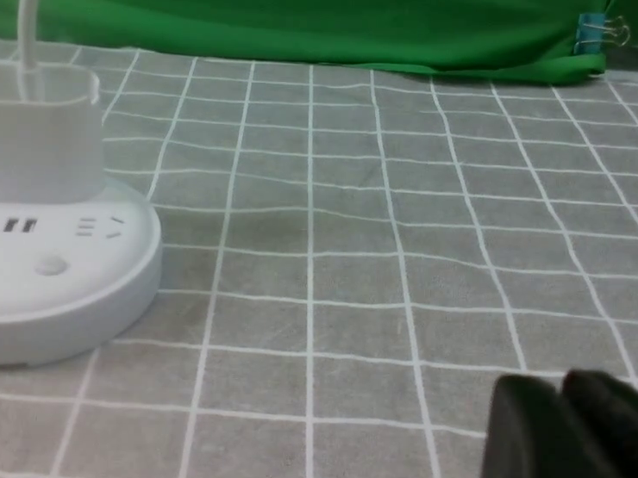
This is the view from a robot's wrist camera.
**Question:** Distance of the spot at pixel (444, 364) from the lens? Answer in a sentence.
**Answer:** The distance between the camera and the spot at pixel (444, 364) comes out to 35.6cm.

**Question:** How far away does the spot at pixel (297, 301) sit from the point where this was shot? Answer in a sentence.
**Answer:** From where the picture was taken, the spot at pixel (297, 301) is about 38.0cm away.

**Question:** depth from camera for the spot at pixel (573, 448)
Answer in a sentence.
**Answer:** The z-distance from the camera to the spot at pixel (573, 448) is 9.9cm.

**Question:** Could you check if the spot at pixel (290, 214) is closer to the camera than 20cm?
**Answer:** no

**Question:** Estimate how far from the lens the spot at pixel (418, 81) is. Answer in a sentence.
**Answer:** The camera sees the spot at pixel (418, 81) at a depth of 61.0cm.

**Question:** how far is it the spot at pixel (297, 301) to the spot at pixel (597, 369)
Answer in a sentence.
**Answer:** The Euclidean distance from the spot at pixel (297, 301) to the spot at pixel (597, 369) measures 13.8cm.

**Question:** What distance is the spot at pixel (597, 369) from the camera at? Answer in a sentence.
**Answer:** The distance between the camera and the spot at pixel (597, 369) comes out to 36.6cm.

**Question:** What depth would a depth sensor at the camera report for the spot at pixel (125, 127)? Tell me briefly.
**Answer:** The depth at the spot at pixel (125, 127) is 50.3cm.

